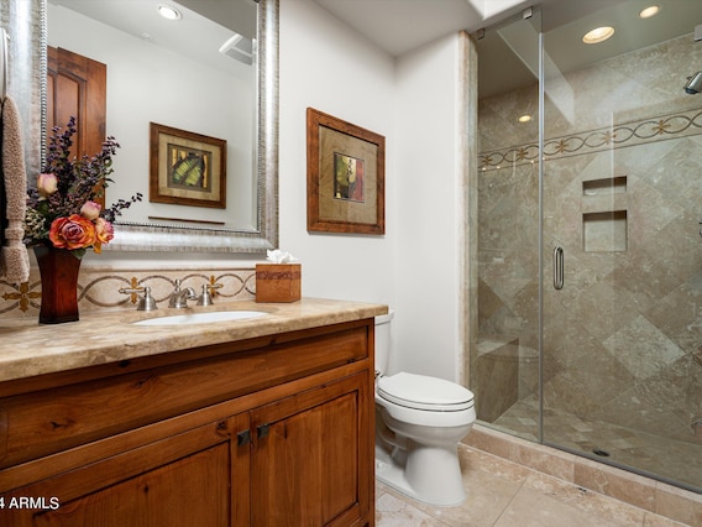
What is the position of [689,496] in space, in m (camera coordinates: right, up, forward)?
(1.34, -0.92, 1.37)

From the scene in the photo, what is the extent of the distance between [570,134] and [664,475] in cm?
183

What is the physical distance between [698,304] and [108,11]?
2838mm

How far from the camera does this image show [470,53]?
6.68ft

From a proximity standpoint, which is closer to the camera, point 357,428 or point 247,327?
point 247,327

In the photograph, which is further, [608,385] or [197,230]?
[608,385]

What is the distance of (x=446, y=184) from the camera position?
204cm

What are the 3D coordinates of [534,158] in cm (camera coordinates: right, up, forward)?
(107, 61, 206)

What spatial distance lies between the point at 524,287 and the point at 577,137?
99 cm

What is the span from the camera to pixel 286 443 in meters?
0.97

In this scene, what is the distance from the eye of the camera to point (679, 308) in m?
1.90

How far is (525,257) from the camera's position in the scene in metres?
2.08

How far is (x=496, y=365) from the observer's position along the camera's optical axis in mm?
2128

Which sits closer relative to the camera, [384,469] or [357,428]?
[357,428]

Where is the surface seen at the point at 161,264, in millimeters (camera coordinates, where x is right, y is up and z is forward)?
(-661, -2, 1291)

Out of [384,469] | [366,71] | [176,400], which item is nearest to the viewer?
[176,400]

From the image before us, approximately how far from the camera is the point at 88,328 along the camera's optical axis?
86cm

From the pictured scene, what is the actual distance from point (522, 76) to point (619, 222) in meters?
1.06

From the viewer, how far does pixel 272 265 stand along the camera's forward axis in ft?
4.61

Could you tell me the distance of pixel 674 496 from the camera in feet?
4.56

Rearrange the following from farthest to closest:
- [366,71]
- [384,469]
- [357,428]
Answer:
[366,71]
[384,469]
[357,428]

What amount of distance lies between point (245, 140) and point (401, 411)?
51.5 inches

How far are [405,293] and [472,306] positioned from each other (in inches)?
15.9
